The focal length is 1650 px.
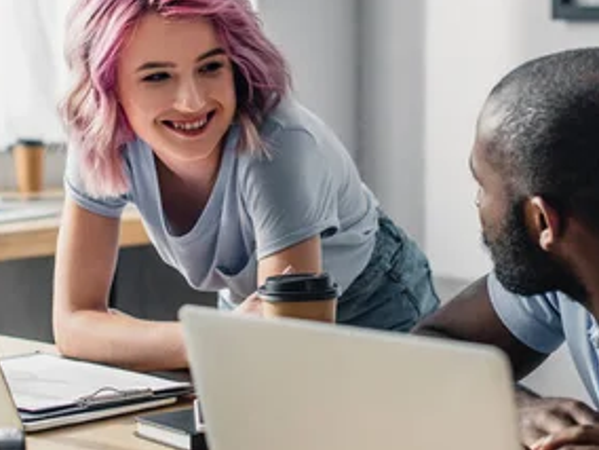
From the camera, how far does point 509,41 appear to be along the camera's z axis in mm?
3743

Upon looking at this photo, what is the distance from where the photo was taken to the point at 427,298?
257cm

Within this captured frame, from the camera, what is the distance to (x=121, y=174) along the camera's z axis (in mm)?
2289

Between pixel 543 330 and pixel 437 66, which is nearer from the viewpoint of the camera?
pixel 543 330

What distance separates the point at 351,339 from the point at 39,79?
2.89m

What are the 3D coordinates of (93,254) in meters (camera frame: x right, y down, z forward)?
(-0.29, 0.04, 2.37)

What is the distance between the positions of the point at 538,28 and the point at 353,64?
0.57 m

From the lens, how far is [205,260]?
7.64 ft

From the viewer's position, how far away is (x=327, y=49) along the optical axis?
4031mm

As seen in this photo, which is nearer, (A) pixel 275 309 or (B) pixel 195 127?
(A) pixel 275 309

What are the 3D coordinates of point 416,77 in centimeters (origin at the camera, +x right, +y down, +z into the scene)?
(28, -36, 395)

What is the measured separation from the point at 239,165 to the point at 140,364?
0.97 ft

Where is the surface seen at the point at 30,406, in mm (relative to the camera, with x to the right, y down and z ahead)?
(-303, 205, 1872)

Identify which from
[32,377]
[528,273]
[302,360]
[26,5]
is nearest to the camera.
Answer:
[302,360]

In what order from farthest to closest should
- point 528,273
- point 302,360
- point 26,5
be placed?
point 26,5 > point 528,273 > point 302,360

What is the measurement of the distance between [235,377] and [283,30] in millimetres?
2782

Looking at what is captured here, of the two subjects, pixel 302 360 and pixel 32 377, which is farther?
pixel 32 377

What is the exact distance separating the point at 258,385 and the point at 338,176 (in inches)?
43.5

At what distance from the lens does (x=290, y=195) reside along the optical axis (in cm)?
219

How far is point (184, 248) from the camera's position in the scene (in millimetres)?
2304

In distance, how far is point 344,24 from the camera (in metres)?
4.06

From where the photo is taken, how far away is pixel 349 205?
7.86 feet

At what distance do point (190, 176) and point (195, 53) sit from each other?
0.19 metres
